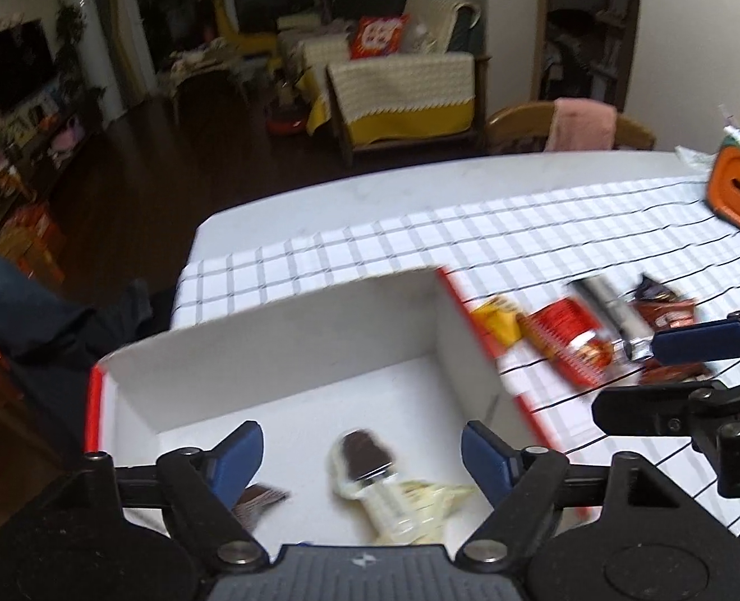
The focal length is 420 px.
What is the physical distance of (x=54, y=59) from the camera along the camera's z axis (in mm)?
2554

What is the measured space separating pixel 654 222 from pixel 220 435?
24.55 inches

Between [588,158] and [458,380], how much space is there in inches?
21.66

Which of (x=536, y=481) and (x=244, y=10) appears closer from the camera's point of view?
(x=536, y=481)

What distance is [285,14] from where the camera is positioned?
3.725 m

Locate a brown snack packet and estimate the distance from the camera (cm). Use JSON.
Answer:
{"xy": [258, 502], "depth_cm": 26.3}

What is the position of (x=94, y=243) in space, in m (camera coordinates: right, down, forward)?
(-1.431, -0.324, 1.849)

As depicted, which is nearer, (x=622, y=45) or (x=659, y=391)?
(x=659, y=391)

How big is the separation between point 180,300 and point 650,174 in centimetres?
78.0

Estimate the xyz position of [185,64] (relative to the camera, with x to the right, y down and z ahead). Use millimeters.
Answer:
(-1384, -1833, 2633)

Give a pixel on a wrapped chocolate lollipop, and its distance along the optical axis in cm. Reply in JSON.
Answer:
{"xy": [365, 468], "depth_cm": 27.9}

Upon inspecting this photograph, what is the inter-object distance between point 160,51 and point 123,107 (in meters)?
0.739

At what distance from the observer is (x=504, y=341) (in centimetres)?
36.9

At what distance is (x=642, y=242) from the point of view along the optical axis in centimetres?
48.4

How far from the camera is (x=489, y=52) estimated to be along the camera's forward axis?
5.973ft

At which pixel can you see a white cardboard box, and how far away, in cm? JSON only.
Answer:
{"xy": [278, 353], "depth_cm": 31.8}

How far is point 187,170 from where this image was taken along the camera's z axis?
7.431 feet

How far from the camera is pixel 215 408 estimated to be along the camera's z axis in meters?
0.336

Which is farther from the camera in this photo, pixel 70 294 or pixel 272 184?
pixel 272 184

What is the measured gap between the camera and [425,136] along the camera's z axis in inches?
77.41
